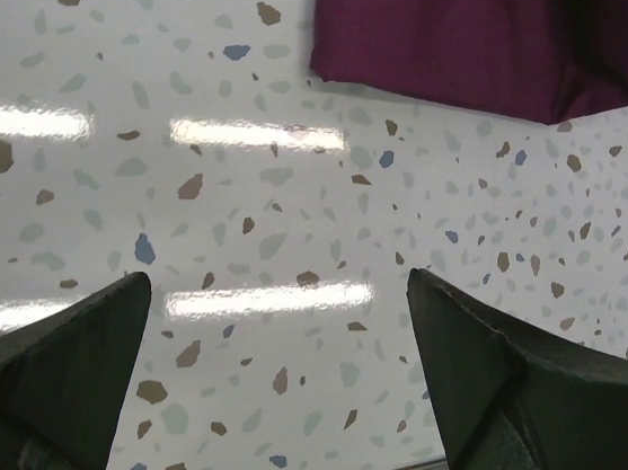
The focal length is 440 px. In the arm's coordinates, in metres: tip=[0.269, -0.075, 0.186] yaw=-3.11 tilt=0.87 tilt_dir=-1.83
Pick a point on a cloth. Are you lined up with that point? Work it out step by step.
Cloth: pixel (523, 24)
Where the gripper would land if lowered straight down: (208, 232)
Offset right in the picture ≈ 0.266 m
Offset up in the picture ≈ 0.178 m
Picture right, in the arm's axes = (cos(yaw), sin(yaw)) = (cos(-3.11), sin(-3.11)) = (-1.000, -0.032)
Picture up, in the arm's axes = (-sin(yaw), cos(yaw)) = (0.032, -1.000)
Move = offset right * picture right + offset up * picture up = 0.266 * (-1.000, -0.032) + 0.178 * (0.032, -1.000) = (-0.260, -0.187) m
New position = tip + move = (0.269, -0.075) + (-0.260, -0.187) = (0.009, -0.262) m
Length of the move = sqrt((-0.260)^2 + (-0.187)^2) = 0.320 m
Lined up (within 0.02 m)? 0.320 >= 0.02, so no
